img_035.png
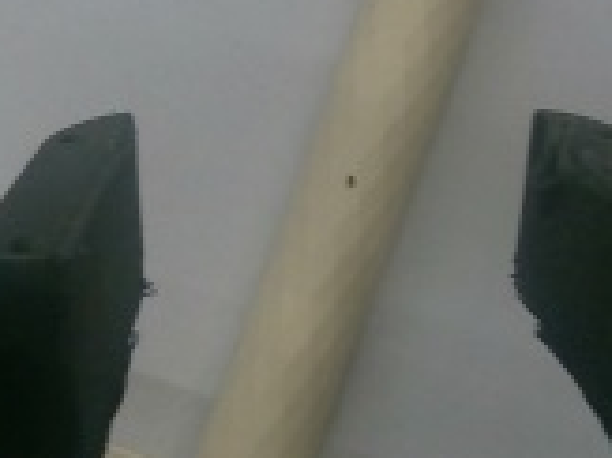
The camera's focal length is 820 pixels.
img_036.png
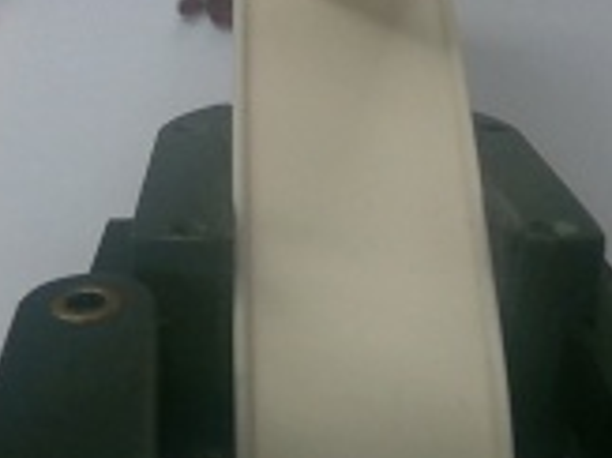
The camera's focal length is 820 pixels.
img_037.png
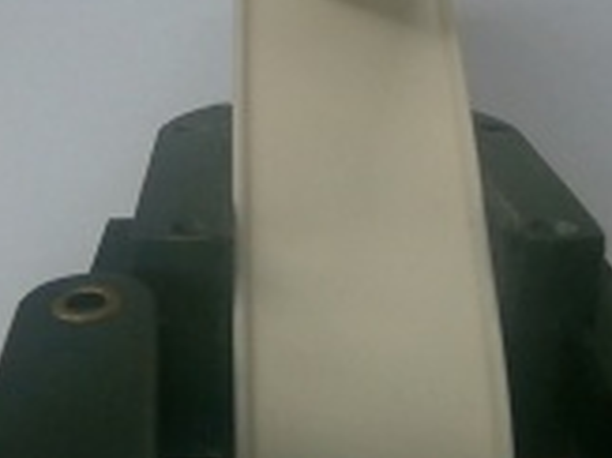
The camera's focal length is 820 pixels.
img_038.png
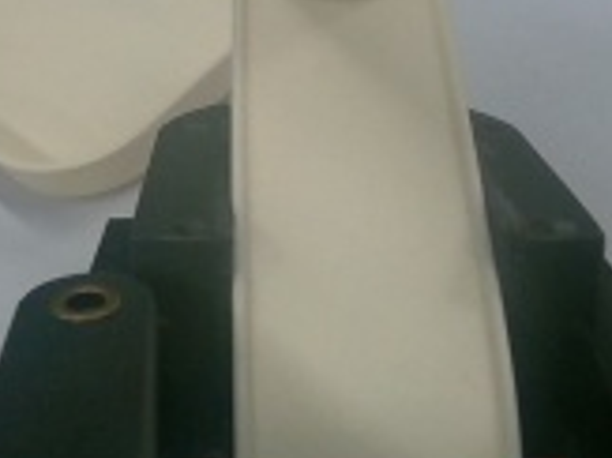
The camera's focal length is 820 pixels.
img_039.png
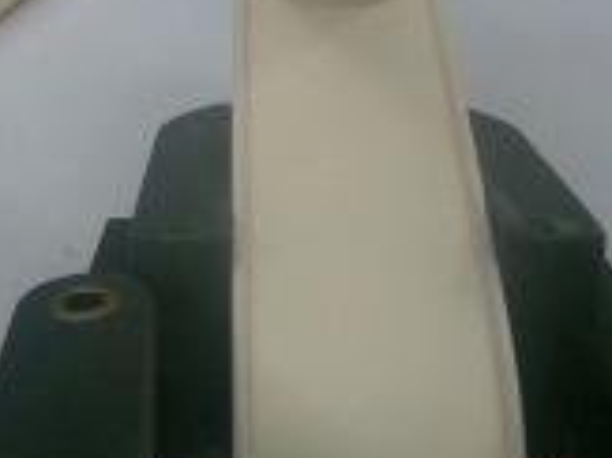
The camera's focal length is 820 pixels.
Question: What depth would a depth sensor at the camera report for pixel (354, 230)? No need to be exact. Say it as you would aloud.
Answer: eight centimetres

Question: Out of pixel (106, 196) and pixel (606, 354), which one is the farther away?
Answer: pixel (106, 196)

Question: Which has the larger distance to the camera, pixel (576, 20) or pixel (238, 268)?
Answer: pixel (576, 20)

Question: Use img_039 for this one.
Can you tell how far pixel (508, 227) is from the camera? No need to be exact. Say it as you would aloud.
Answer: eight centimetres

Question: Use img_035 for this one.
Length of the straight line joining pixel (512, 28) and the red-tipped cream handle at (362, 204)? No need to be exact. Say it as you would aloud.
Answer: six centimetres

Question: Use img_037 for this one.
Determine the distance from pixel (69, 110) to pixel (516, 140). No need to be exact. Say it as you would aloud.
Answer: fifteen centimetres

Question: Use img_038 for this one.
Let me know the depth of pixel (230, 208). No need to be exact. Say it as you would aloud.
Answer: eight centimetres

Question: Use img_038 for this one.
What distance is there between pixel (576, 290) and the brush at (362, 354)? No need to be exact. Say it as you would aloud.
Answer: two centimetres

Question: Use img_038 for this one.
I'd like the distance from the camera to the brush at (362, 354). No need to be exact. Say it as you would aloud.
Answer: eight centimetres

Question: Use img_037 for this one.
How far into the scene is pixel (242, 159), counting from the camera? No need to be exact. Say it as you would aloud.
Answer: nine centimetres

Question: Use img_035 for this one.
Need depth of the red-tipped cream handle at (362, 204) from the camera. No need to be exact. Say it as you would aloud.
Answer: fifteen centimetres

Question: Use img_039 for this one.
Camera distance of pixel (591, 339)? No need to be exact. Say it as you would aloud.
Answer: eight centimetres

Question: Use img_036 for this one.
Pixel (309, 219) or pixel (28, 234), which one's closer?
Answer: pixel (309, 219)

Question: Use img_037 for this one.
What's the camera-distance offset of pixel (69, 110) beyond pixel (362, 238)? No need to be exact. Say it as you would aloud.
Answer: fourteen centimetres

